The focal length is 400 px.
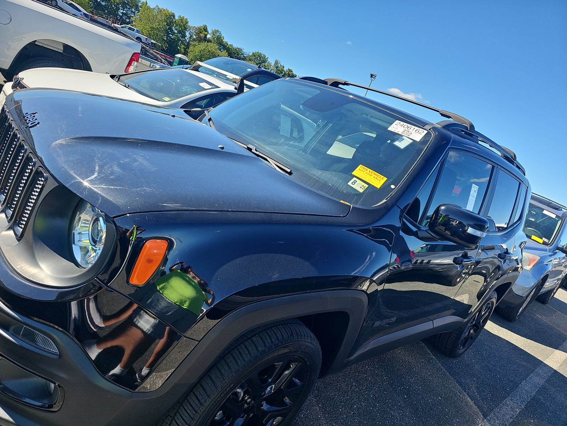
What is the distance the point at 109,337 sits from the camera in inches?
50.5

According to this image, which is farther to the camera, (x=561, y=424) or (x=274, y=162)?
(x=561, y=424)

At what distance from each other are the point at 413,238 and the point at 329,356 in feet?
2.56

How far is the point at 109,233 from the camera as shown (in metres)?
1.29

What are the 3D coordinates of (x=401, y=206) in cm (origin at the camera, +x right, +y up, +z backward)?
(63, 3, -215)

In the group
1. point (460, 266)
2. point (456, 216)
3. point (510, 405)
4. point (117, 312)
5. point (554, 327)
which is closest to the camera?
point (117, 312)

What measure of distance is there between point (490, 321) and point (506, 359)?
142 cm

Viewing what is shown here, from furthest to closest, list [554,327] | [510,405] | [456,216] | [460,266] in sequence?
[554,327]
[510,405]
[460,266]
[456,216]

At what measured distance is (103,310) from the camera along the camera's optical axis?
1271mm

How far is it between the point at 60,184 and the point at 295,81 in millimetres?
2300

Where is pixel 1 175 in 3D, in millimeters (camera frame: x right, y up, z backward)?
(-1210, 159, -1730)

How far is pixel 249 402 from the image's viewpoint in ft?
5.79

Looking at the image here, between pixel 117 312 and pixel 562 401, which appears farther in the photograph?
pixel 562 401

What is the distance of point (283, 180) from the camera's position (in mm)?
2062

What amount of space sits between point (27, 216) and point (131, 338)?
618 mm

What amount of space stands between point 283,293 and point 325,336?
2.03ft

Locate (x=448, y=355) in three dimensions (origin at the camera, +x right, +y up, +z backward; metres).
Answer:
(1.62, -1.40, -3.95)

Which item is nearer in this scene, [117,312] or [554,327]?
[117,312]

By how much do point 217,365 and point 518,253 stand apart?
11.8 feet

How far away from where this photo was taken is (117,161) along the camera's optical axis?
5.08 feet

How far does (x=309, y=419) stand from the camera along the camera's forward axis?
95.9 inches

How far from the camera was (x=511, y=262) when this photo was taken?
379 cm

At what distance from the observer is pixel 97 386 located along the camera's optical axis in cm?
129
